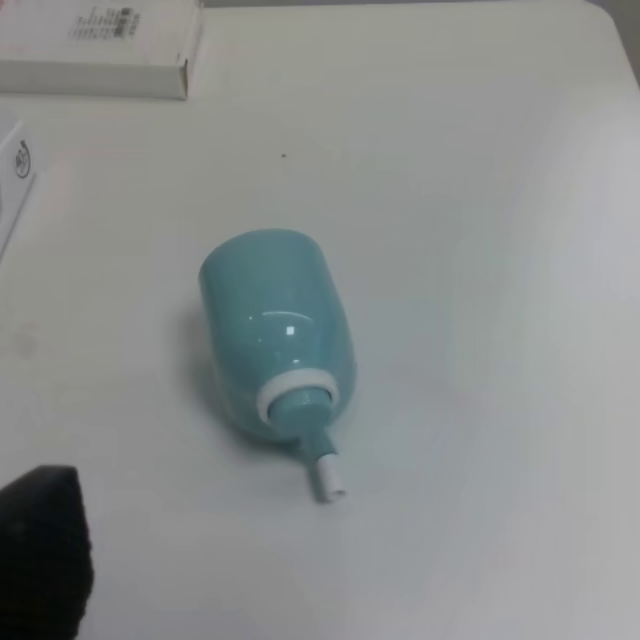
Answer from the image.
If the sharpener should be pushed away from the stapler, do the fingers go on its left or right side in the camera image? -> left
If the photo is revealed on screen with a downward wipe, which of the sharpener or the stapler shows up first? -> the stapler
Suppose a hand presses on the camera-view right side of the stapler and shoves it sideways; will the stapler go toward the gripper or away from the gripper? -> away from the gripper
